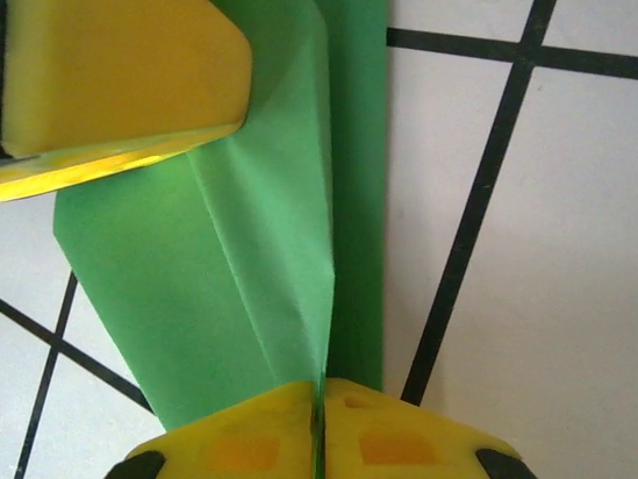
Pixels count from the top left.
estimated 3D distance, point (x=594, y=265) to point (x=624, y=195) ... 1.3 cm
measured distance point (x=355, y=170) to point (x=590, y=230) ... 4.5 cm
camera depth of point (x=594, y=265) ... 8.0 cm
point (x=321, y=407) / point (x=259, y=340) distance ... 2.4 cm
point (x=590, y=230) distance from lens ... 8.0 cm
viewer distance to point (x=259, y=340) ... 10.1 cm
